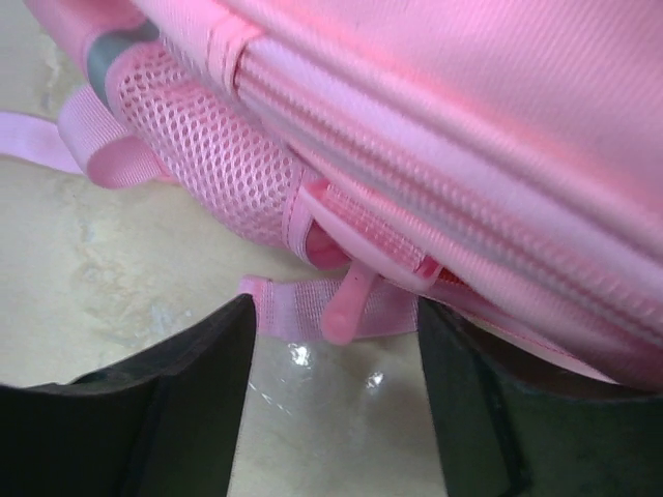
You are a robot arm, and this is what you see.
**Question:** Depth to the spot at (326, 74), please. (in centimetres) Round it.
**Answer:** 8cm

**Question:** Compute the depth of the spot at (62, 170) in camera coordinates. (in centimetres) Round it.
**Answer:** 24cm

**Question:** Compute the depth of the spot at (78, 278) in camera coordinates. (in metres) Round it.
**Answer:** 0.23m

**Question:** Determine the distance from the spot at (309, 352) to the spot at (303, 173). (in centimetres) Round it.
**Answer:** 10cm

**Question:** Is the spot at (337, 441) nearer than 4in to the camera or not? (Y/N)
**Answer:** N

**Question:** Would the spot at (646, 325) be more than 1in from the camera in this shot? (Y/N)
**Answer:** Y

